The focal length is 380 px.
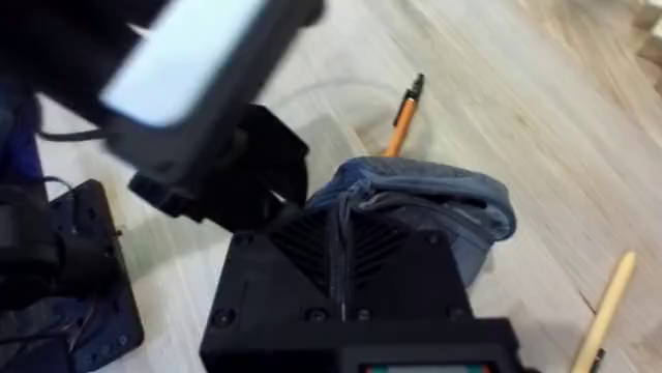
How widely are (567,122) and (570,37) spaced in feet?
0.319

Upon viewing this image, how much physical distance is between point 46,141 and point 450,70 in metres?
0.507

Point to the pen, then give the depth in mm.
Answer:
(402, 117), 390 mm

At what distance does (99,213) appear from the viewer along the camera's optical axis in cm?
42.5

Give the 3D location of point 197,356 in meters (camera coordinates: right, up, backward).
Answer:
(-0.133, -0.168, -0.362)

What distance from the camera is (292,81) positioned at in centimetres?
44.1

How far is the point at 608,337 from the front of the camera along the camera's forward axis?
304mm

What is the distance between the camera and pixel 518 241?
1.109 ft

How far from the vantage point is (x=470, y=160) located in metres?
0.371

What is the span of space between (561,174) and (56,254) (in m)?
0.454

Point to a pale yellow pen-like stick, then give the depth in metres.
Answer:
(606, 309), 0.304 metres

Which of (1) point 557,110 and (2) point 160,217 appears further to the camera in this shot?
(2) point 160,217

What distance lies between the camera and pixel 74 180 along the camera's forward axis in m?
0.458

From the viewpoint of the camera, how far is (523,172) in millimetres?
357

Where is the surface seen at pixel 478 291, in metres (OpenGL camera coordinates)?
(0.125, -0.097, -0.332)

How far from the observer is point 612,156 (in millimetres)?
345

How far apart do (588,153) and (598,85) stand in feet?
0.242

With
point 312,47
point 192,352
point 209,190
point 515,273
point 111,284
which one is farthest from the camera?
point 312,47

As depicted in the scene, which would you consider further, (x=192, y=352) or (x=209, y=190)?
(x=192, y=352)
